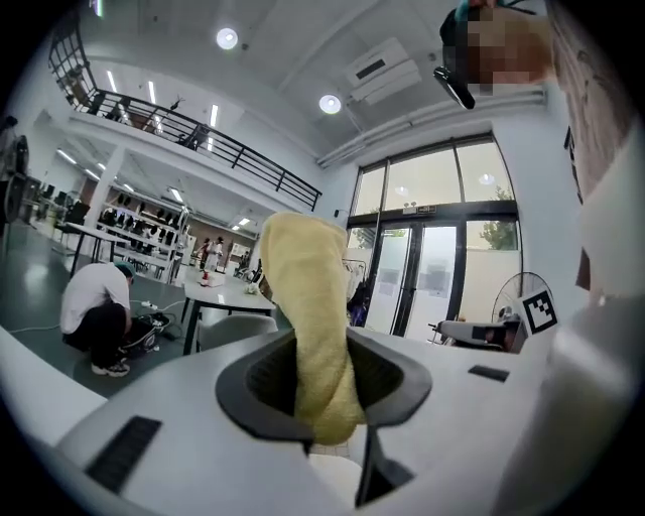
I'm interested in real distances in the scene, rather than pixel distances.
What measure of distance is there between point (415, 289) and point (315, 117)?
5.267 metres

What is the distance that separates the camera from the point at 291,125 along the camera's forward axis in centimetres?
380.7

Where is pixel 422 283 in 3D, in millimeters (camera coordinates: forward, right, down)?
(2304, 1753, 497)

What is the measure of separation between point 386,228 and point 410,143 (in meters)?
2.378

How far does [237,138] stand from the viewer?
308.6 centimetres

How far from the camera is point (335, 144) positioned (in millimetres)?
4598

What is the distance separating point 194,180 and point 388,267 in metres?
4.803

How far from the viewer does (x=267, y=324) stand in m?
0.687

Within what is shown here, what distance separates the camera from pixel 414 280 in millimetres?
2406

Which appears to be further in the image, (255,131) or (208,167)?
(255,131)

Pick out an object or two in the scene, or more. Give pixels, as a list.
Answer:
- cloth (307, 313)

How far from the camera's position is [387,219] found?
307.4 cm

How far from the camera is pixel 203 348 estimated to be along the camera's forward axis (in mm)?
666

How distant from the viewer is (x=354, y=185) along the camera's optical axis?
405.8 centimetres

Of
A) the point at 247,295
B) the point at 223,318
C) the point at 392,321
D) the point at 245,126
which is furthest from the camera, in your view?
the point at 245,126

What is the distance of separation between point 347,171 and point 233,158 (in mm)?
3164

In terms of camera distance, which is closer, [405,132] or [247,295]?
[247,295]

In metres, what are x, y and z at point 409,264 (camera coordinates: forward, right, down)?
(2.552, 1.630, 0.178)
